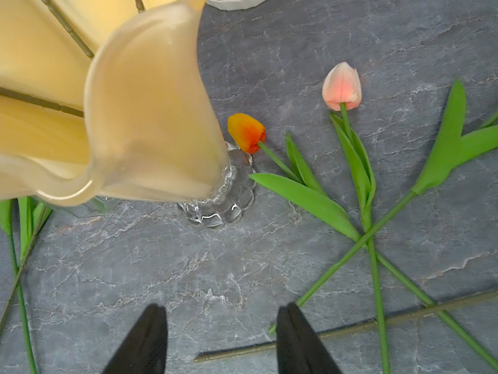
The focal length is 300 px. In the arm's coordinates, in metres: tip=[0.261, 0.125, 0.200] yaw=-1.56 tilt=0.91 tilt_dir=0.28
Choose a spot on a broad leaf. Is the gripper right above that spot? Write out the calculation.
Broad leaf: at (315, 202)
Where the gripper would land: (290, 303)
Offset right in the image ≈ 0.030 m
Offset up in the image ≈ 0.077 m
Image right, in the arm's axes = (cos(yaw), sin(yaw)) = (cos(-1.56), sin(-1.56)) = (0.011, -1.000)
Image up, in the arm's axes = (-sin(yaw), cos(yaw)) = (1.000, 0.011)
Move = offset right × image right + offset up × image up = 0.030 × (0.011, -1.000) + 0.077 × (1.000, 0.011) = (0.077, -0.029) m
Goal = tip + move = (0.261, 0.125) + (0.077, -0.029) = (0.338, 0.096) m
Length of the move = √(0.077² + (-0.029)²) = 0.082 m
Lined up (within 0.02 m)? 0.082 ≥ 0.02, so no
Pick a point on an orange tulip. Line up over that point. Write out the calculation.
Orange tulip: at (247, 130)
Where the gripper would land: (290, 303)
Offset right in the image ≈ -0.026 m
Offset up in the image ≈ 0.147 m
Image right, in the arm's axes = (cos(yaw), sin(yaw)) = (cos(-1.56), sin(-1.56)) = (0.011, -1.000)
Image up, in the arm's axes = (-sin(yaw), cos(yaw)) = (1.000, 0.011)
Move = offset right × image right + offset up × image up = -0.026 × (0.011, -1.000) + 0.147 × (1.000, 0.011) = (0.147, 0.028) m
Goal = tip + move = (0.261, 0.125) + (0.147, 0.028) = (0.408, 0.153) m
Length of the move = √(0.147² + 0.028²) = 0.150 m
Lined up to begin with (within 0.02 m)? 0.150 ≥ 0.02, so no
